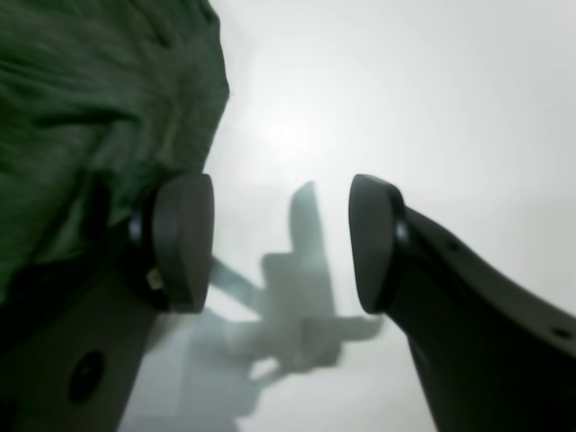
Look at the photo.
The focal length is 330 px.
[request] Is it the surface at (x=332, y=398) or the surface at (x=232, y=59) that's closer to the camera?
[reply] The surface at (x=232, y=59)
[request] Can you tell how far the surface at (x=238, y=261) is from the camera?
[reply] About 5 inches
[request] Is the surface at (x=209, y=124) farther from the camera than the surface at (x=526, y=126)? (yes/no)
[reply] No
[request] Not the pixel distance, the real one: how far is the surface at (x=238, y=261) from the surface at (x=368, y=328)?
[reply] About 3 inches
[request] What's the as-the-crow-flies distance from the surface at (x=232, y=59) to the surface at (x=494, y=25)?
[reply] About 5 inches
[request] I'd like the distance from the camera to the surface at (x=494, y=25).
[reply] About 6 inches
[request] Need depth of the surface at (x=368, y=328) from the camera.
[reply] About 6 inches
